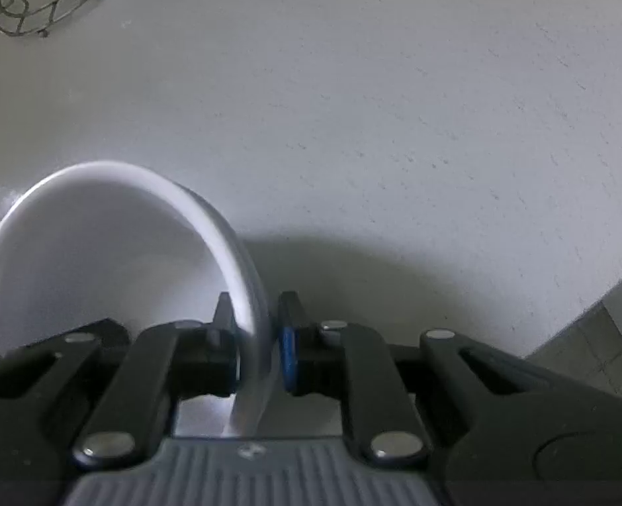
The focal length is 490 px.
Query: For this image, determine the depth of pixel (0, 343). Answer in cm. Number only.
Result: 14.8
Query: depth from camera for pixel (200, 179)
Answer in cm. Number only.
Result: 20.5
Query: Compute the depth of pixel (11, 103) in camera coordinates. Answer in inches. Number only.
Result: 10.3
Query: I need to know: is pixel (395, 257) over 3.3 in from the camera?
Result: yes
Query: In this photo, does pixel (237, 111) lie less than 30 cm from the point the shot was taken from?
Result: yes
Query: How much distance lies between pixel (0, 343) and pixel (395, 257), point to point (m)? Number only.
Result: 0.146
